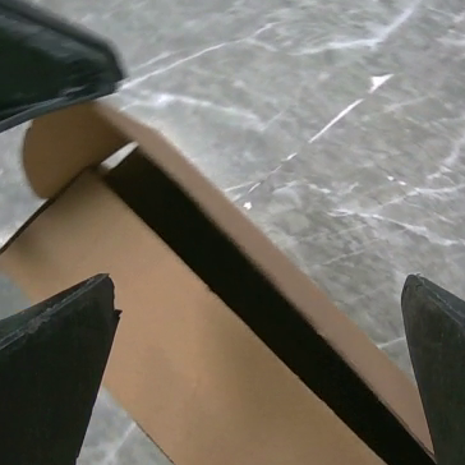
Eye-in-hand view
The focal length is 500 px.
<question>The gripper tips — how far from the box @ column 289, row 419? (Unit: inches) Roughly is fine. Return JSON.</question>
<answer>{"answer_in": 3}</answer>
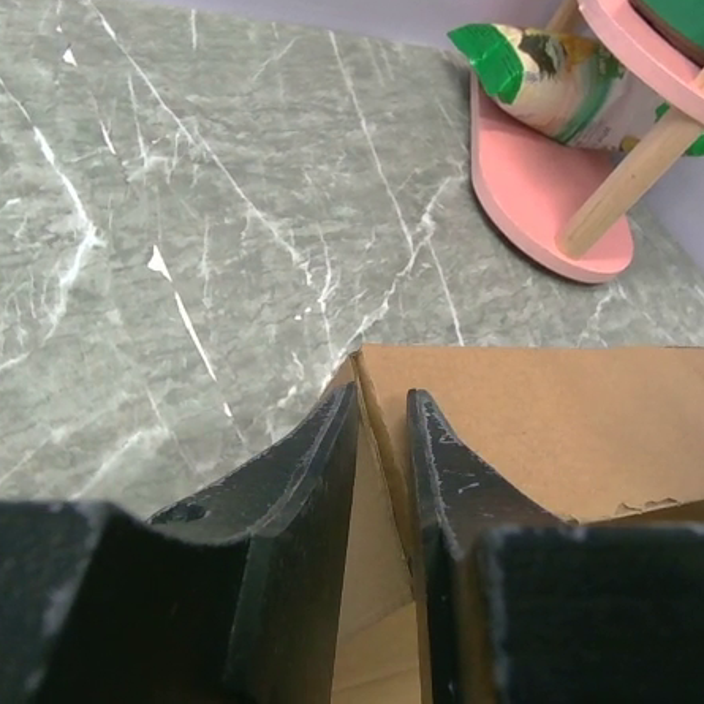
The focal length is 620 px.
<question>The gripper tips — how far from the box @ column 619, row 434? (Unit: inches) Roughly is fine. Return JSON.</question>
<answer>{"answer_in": 3}</answer>
